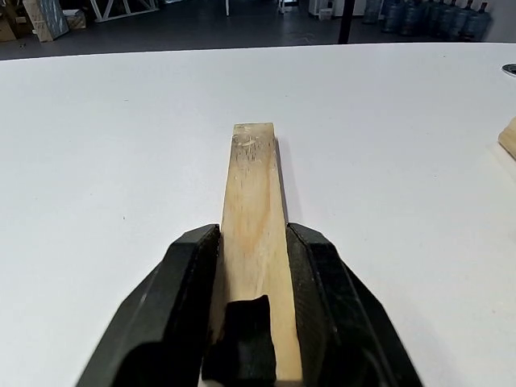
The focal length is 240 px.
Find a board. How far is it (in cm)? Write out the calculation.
Location: (253, 269)
Opposite edges: (218, 260), (286, 252)
Apparent size = sqrt((286 - 218)^2 + (260 - 252)^2) = 68 px
True size ≈ 2.6 cm
Depth = focal length * true size / apparent size = 240 * 2.6 / 68 = 9.2 cm
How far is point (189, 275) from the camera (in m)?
0.064
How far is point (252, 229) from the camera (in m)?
0.099
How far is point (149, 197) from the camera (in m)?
0.120
